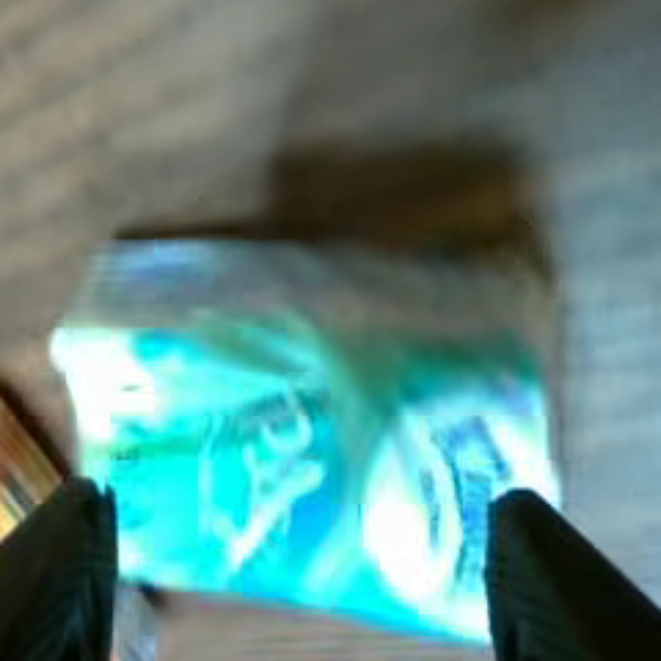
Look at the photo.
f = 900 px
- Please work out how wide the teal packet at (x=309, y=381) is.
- Looks like 7.1 cm.
